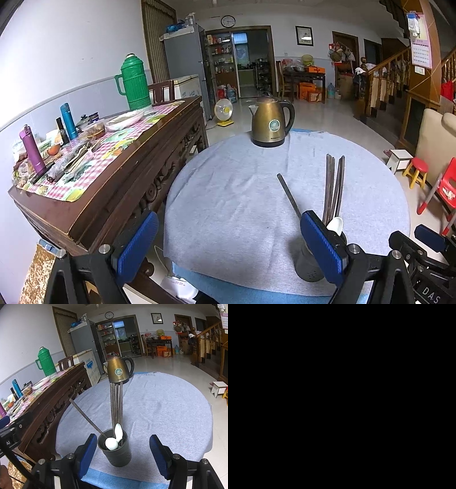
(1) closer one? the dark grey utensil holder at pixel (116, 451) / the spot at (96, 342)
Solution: The dark grey utensil holder at pixel (116, 451).
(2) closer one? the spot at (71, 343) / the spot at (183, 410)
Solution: The spot at (183, 410).
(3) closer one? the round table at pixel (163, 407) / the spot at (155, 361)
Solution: The round table at pixel (163, 407).
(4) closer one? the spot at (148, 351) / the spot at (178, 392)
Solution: The spot at (178, 392).
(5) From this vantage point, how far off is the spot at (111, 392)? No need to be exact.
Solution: 286 millimetres.
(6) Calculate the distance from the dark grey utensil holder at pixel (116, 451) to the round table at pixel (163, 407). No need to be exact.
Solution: 322 millimetres.
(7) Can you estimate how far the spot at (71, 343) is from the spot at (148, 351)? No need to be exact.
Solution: 3092 millimetres.
